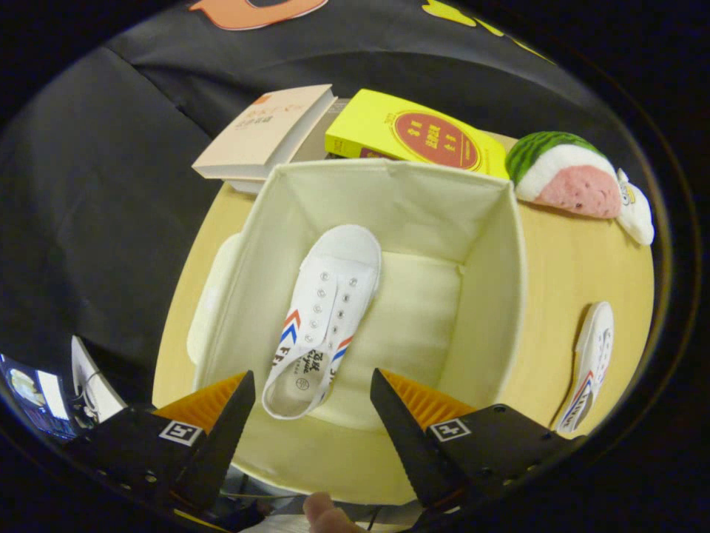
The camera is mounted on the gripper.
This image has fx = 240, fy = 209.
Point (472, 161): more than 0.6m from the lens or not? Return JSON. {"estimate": false}
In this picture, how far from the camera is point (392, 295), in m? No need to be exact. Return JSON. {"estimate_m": 0.29}
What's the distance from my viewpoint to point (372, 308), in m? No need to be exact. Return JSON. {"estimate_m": 0.29}
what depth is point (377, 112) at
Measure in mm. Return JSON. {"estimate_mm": 285}
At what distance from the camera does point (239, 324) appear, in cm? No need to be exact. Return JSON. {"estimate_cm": 17}
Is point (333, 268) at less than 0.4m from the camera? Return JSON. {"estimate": true}
